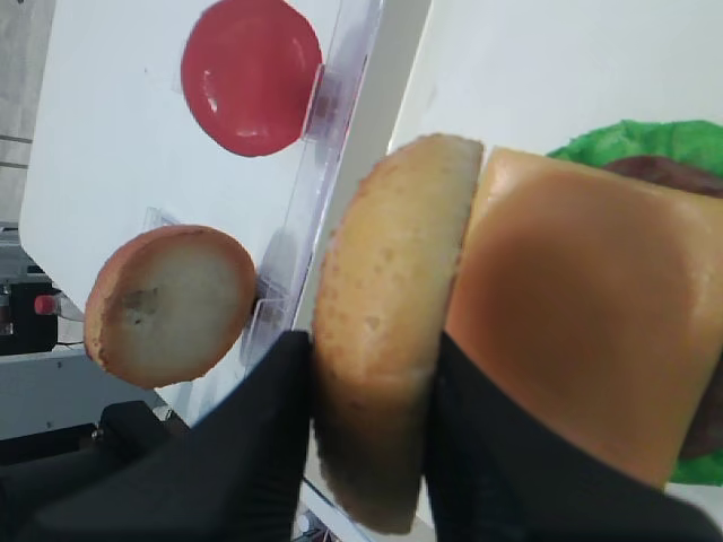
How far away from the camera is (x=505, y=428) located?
79mm

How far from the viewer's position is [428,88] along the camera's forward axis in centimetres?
27.4

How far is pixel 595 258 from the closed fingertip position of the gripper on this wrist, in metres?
0.086

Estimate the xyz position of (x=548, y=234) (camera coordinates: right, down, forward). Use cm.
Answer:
(5.9, -0.6, 17.7)

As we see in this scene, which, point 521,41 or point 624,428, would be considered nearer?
point 624,428

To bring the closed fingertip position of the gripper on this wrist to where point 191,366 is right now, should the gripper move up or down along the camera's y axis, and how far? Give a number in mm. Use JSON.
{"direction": "down", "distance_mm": 40}

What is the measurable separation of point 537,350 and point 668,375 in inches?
1.44

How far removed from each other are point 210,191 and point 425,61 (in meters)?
0.188

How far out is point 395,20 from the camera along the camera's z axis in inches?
10.51

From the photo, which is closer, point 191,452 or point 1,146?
point 191,452

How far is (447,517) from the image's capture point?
9.0 centimetres

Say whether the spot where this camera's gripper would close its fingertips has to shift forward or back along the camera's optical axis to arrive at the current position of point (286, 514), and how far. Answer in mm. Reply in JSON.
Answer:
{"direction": "back", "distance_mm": 30}

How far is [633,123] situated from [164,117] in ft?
1.149

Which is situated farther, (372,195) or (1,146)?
(1,146)

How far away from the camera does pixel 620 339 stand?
6.33 inches

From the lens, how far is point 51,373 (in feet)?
2.704

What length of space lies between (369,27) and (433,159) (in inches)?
8.47

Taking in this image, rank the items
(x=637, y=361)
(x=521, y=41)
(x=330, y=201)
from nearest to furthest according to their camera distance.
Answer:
(x=637, y=361) → (x=521, y=41) → (x=330, y=201)

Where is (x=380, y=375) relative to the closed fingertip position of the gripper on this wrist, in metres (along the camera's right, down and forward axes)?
(0.003, -0.004, -0.026)

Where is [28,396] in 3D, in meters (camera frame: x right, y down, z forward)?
(-0.486, 0.207, 0.804)

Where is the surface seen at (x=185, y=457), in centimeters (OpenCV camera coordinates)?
(-2.3, 2.6, 7.1)

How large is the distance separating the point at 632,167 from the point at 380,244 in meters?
0.112

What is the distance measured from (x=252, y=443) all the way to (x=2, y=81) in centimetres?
301.0

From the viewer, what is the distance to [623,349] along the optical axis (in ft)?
0.527

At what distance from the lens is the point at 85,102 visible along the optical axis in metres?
0.517

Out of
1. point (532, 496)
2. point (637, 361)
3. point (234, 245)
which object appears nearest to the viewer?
point (532, 496)

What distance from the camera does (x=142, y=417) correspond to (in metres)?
0.441
